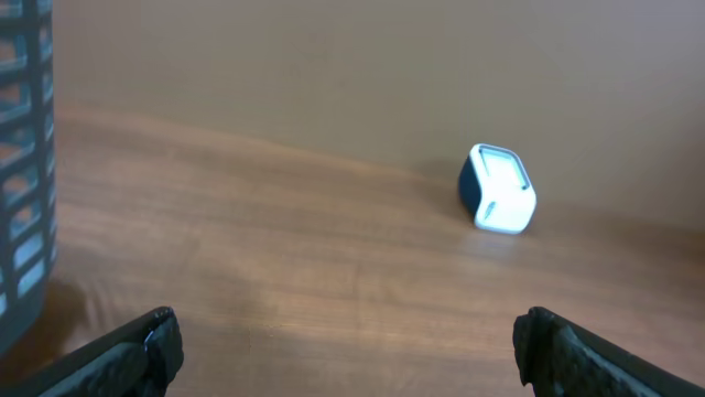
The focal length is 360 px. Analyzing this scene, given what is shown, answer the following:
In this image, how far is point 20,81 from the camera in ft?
0.574

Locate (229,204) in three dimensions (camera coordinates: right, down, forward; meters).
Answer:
(-0.149, 0.007, 0.427)

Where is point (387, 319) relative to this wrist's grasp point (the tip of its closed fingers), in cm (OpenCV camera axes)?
(3.2, 7.9, 23.9)

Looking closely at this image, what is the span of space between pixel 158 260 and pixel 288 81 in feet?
1.134

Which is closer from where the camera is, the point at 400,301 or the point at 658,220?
the point at 400,301

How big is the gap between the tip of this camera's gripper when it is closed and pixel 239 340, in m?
0.216

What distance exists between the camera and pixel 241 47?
20.93 inches

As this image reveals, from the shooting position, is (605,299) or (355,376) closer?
(355,376)

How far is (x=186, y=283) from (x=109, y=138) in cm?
30.2

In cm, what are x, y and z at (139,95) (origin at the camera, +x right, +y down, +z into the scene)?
(-33.8, -16.3, 55.7)

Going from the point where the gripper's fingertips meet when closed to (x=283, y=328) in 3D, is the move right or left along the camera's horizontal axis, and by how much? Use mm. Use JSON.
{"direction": "left", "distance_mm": 58}

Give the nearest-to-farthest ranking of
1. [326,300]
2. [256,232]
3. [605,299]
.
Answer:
[326,300] < [256,232] < [605,299]

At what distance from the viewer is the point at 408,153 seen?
638 millimetres

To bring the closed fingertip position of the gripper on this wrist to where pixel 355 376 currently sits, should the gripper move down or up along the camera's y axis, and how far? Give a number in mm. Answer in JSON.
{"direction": "down", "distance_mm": 104}

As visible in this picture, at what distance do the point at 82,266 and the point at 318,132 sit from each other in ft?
1.285

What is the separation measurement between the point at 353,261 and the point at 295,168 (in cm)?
21.7

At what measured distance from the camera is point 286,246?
38.8 cm

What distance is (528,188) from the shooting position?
53.7 centimetres

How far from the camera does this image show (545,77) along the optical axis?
1.913 ft

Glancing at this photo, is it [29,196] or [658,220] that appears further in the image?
[658,220]

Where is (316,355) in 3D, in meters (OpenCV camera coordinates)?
(-0.030, 0.124, 0.282)

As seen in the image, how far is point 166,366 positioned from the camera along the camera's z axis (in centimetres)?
8.9

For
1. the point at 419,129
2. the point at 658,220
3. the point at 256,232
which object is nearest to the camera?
the point at 256,232

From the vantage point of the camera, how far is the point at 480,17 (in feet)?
1.738

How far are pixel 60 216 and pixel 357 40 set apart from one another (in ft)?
1.417

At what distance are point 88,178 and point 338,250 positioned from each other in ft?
0.968

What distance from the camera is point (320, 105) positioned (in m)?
0.584
